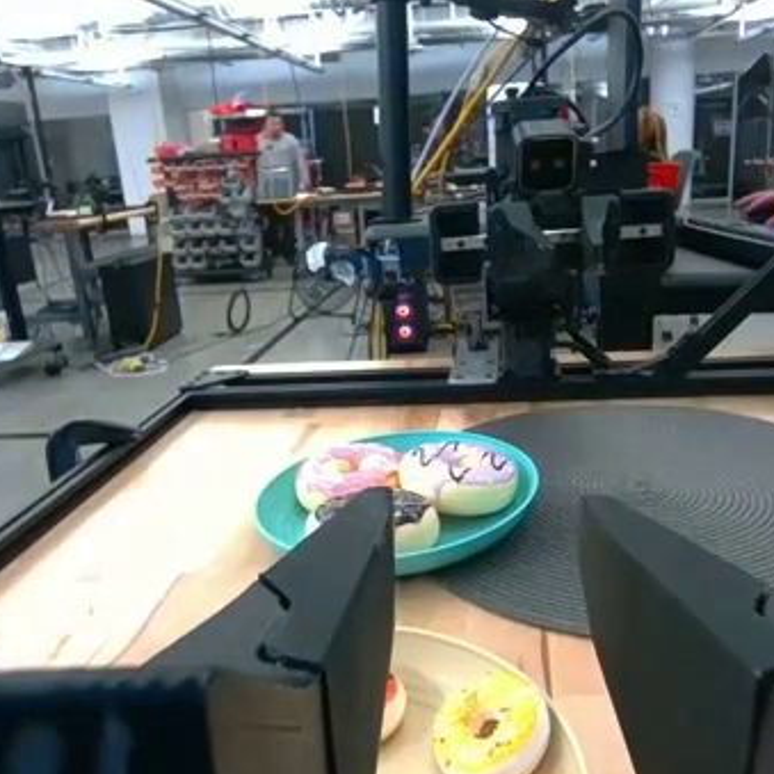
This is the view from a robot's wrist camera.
Q1. Which way is the teal plate seen at (288, 519), left or right of the gripper jaws?
A1. Left.

Q2. Is the yellow donut seen at (485, 731) at a distance of less than 0.1 metres from the tips of the gripper fingers? Answer yes or no.
A2. No.

Q3. Moving forward 0.2 metres along where it's aimed, does the hand stay short of the teal plate seen at (288, 519)? Answer yes or no.
A3. Yes.

